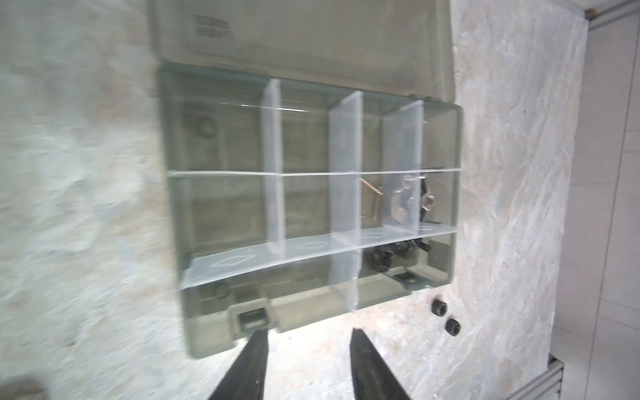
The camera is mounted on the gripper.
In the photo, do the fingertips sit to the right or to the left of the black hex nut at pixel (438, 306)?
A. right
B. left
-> B
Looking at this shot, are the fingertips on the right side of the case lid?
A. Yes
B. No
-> B
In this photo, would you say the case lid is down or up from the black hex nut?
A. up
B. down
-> A
